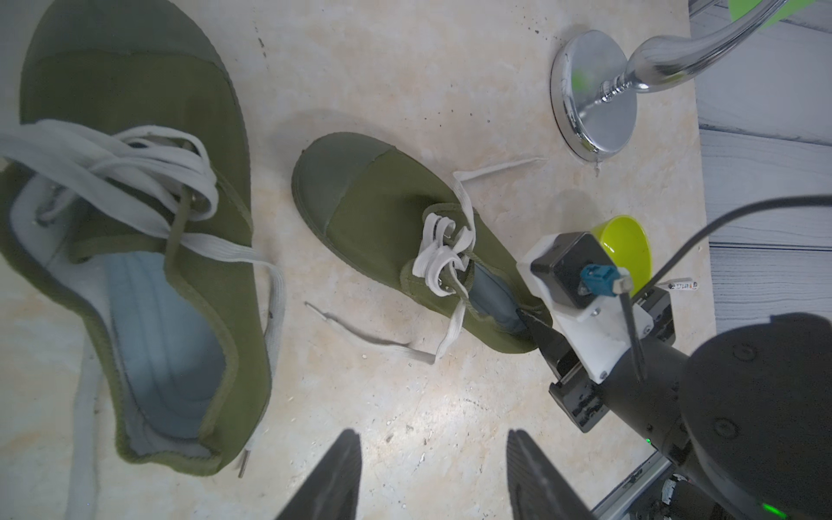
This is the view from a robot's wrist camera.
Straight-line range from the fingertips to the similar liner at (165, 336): 17.9 cm.
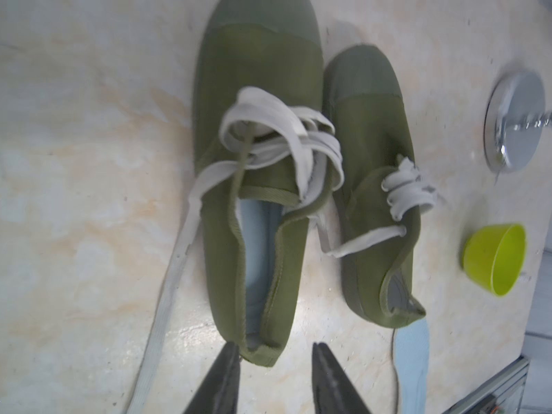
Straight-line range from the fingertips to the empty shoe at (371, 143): 18.0 cm.
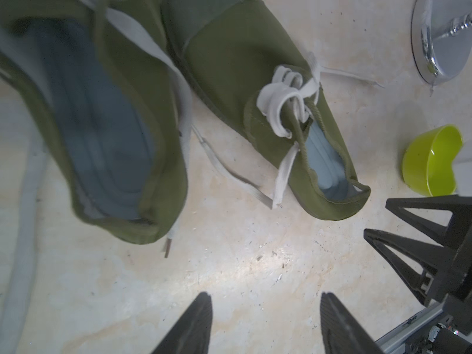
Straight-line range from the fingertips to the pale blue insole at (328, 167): 15.7 cm.
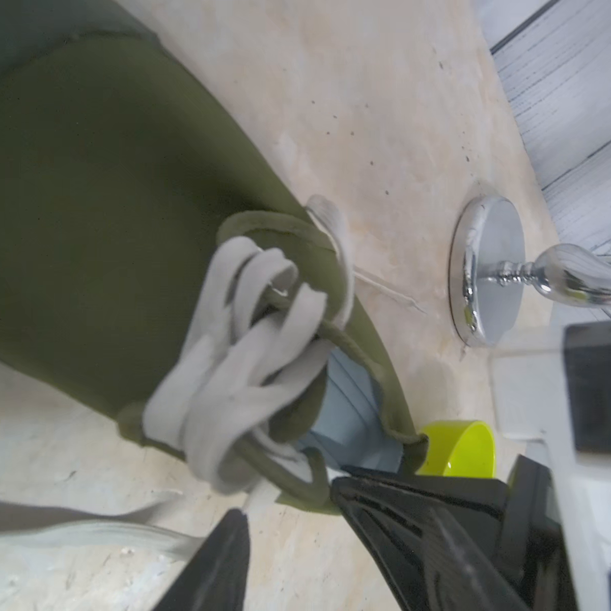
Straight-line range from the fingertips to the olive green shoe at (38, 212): 11.8 cm.
